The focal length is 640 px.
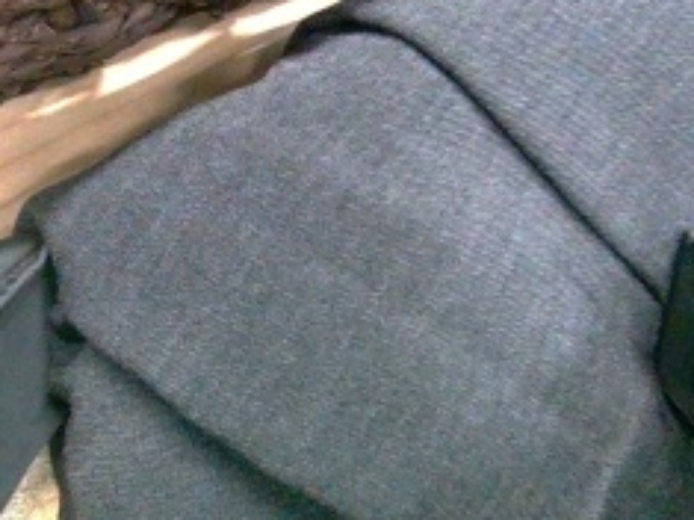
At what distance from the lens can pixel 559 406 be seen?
9.3cm

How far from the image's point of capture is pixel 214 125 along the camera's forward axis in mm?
94

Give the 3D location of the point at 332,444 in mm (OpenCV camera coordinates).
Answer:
(-2, 25, 88)

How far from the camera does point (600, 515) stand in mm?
92

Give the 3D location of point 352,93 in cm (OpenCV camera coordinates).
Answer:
(0.1, -2.5, 9.7)

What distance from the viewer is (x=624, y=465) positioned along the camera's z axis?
9.3 centimetres

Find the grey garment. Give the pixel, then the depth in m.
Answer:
[367,314], 0.091 m

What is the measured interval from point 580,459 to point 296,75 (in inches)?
2.76

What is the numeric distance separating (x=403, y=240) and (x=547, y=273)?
0.02 metres

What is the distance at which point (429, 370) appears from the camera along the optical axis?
90 mm

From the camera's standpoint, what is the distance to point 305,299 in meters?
0.09

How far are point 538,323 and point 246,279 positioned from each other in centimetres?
4.3

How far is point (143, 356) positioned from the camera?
8.8cm

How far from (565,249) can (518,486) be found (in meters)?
0.04

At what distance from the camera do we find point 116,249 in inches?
3.55
